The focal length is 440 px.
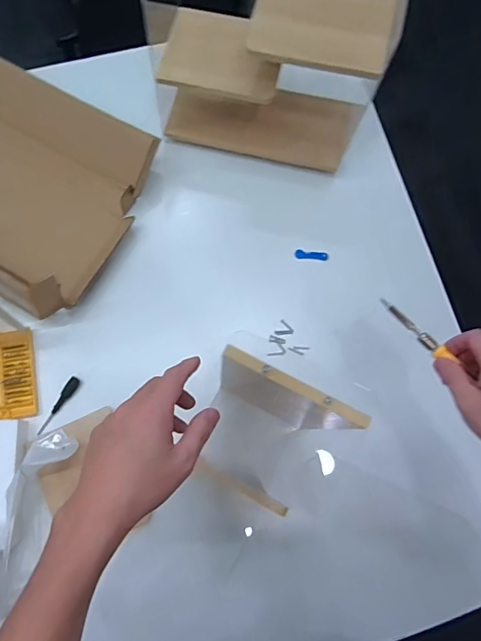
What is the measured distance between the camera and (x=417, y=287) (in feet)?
2.689

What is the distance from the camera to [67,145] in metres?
0.847

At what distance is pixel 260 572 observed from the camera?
2.247ft

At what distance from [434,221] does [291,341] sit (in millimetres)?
1252

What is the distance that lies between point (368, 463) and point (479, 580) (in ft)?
0.743

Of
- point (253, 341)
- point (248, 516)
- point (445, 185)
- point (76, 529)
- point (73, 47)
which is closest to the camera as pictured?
point (76, 529)

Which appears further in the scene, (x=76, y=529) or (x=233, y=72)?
(x=233, y=72)

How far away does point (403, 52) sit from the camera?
1.881 meters

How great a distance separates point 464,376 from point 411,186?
1.567 m

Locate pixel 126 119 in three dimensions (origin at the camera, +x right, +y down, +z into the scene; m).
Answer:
(-0.225, -0.387, 0.856)

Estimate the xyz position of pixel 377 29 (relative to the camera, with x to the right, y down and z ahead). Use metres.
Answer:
(0.180, -0.391, 0.643)

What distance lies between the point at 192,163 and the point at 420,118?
128.9 centimetres

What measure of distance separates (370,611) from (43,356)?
68.0 cm

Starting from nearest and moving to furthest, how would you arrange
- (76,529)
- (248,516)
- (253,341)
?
(76,529)
(248,516)
(253,341)

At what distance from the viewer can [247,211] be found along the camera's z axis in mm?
847

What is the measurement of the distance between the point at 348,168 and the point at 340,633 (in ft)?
2.589

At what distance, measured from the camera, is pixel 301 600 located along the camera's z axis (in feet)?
2.228

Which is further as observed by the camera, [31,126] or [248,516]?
[31,126]

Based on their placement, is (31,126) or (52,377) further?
(31,126)

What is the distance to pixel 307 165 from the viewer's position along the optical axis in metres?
0.869

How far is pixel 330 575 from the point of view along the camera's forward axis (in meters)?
0.697

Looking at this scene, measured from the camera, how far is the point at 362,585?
69.7 cm

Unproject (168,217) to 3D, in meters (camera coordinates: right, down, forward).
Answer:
(-0.141, -0.196, 0.848)
